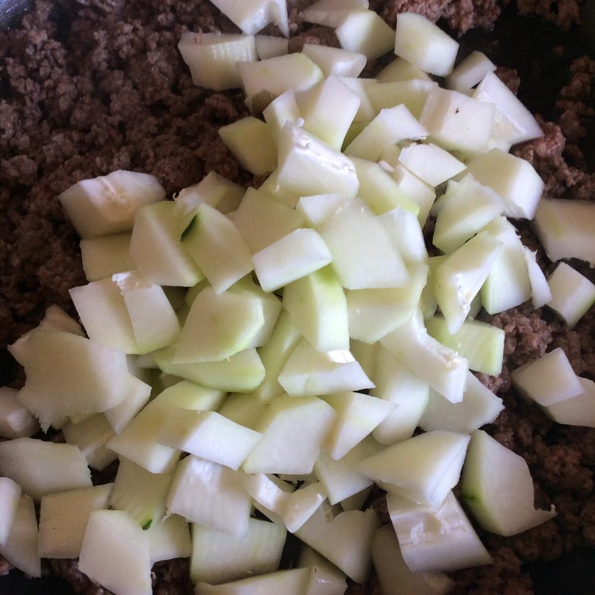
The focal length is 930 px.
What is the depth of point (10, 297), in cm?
24.4
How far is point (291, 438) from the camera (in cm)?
22.0
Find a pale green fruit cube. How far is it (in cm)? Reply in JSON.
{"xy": [68, 374], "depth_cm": 22.4}
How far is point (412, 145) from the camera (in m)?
0.24
